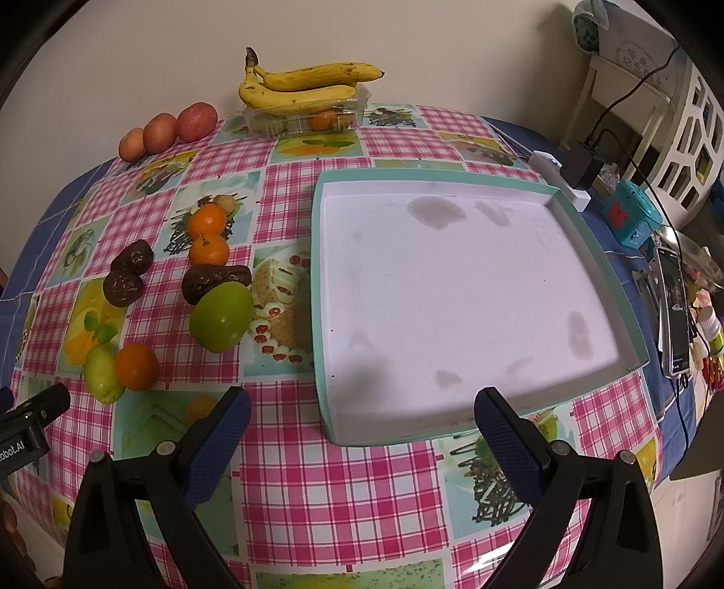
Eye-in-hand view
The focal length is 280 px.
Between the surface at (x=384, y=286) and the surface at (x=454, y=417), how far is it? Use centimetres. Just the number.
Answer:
10.9
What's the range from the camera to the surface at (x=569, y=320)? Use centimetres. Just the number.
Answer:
20.2
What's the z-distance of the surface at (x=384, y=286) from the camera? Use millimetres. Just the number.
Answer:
211
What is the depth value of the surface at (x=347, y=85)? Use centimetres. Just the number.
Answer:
32.2
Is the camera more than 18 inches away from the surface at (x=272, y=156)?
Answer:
no
